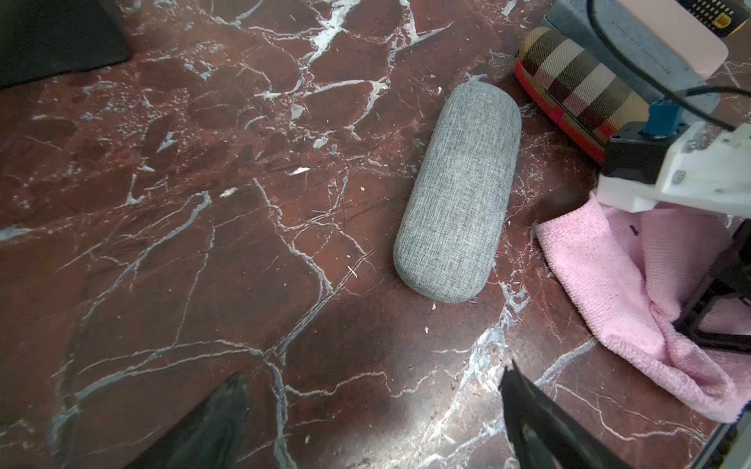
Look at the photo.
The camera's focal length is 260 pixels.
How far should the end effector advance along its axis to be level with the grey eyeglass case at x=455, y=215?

I'd say 8.7 cm.

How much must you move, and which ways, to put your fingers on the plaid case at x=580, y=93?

About 16.4 cm to the right, 8.6 cm up and 17.2 cm forward.

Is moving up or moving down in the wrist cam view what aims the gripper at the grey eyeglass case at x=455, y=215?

Up in the wrist-cam view.

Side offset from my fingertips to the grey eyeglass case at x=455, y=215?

I'd say 5.0 cm to the right.

